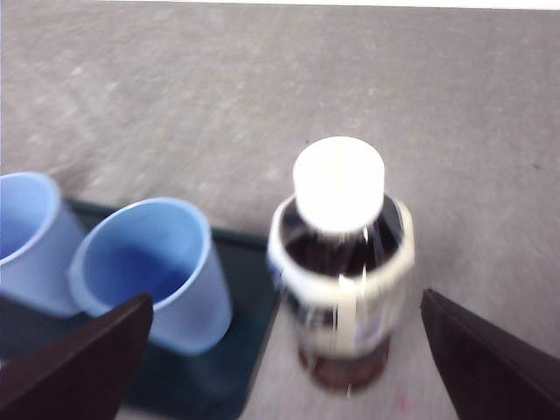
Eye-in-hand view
- the white cap width estimate: 3 cm
- the white cap observed depth: 14 cm
